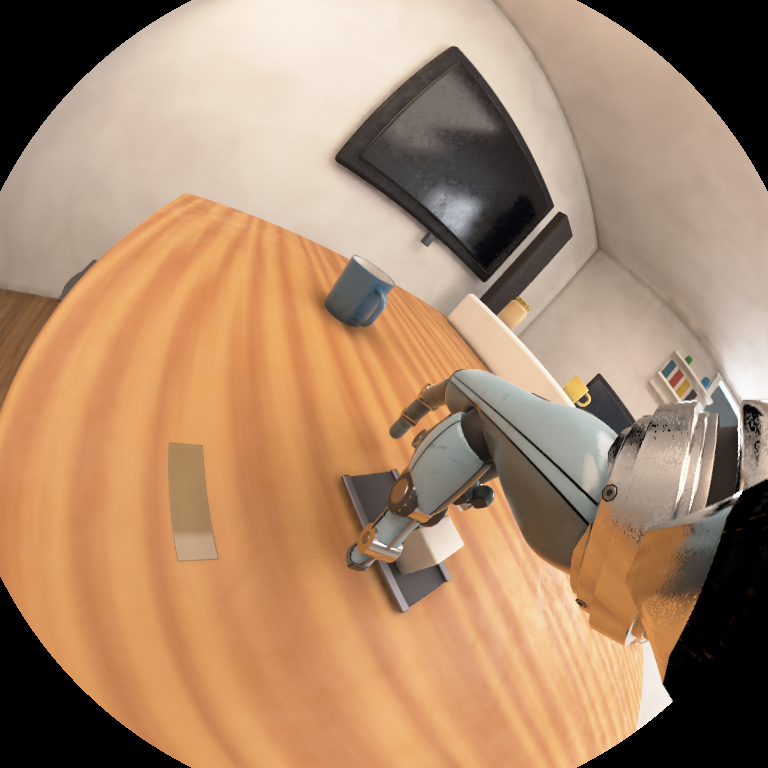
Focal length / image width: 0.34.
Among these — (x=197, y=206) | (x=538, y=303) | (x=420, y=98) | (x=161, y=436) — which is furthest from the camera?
(x=538, y=303)

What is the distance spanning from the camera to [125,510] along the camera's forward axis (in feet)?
0.256

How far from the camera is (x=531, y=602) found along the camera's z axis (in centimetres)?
20.5

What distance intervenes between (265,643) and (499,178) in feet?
6.248

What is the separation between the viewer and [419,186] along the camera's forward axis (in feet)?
3.482

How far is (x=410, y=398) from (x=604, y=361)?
2905mm

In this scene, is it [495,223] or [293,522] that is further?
[495,223]

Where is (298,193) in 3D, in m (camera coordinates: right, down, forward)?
(-0.409, -0.910, 0.957)

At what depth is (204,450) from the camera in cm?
14.1

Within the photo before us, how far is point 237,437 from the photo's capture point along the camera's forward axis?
0.165m

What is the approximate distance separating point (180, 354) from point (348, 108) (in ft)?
4.333

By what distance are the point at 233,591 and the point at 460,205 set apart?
5.586 ft

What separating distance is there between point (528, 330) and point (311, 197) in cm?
277.7

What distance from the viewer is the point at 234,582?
0.096m

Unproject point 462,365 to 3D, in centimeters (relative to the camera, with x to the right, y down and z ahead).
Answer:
(22.4, -5.3, 71.6)

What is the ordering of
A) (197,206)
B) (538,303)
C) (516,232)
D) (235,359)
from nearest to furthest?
1. (235,359)
2. (197,206)
3. (516,232)
4. (538,303)

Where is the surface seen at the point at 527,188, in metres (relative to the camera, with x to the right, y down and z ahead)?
(0.976, -1.330, 1.213)

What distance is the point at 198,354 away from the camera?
0.609 ft

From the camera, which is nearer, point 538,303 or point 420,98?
point 420,98

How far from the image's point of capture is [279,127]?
0.656 metres

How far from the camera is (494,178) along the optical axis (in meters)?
1.114

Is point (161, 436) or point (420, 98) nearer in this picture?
point (161, 436)

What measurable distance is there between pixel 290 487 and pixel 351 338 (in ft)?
0.874
